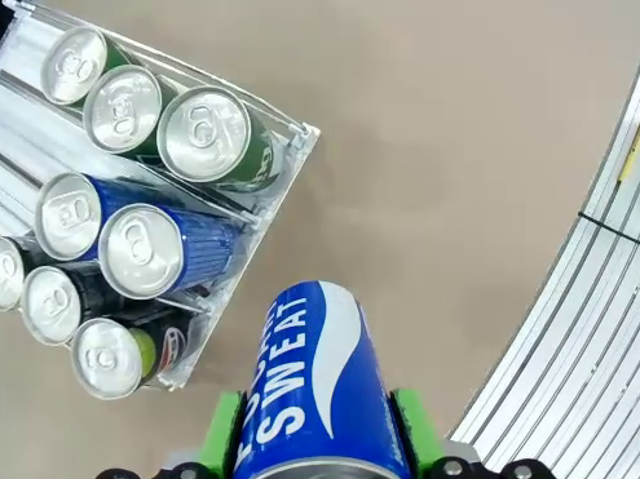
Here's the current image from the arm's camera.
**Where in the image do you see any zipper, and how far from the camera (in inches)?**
I can't see the zipper here.

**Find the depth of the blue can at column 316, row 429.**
The depth is 4 inches.

